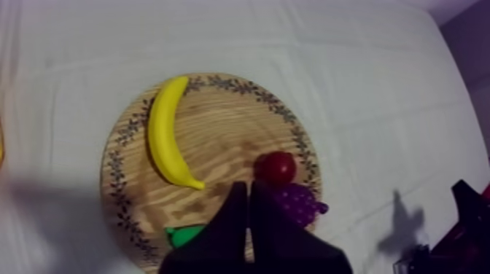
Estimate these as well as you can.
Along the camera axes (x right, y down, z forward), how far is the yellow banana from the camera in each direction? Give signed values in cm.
(-9.5, -0.9, 34.5)
